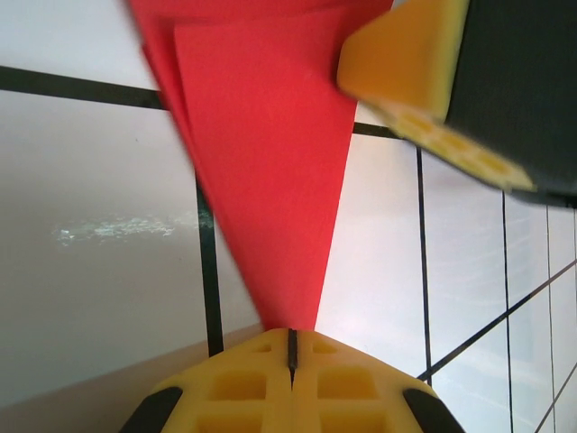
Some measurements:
spatial distance the surface at 524,93 to the red paper located at 261,162: 6.3cm
closest to lens, the surface at 95,244 or the surface at 300,252: the surface at 95,244
the red paper located at 261,162 camera range: 9.3cm
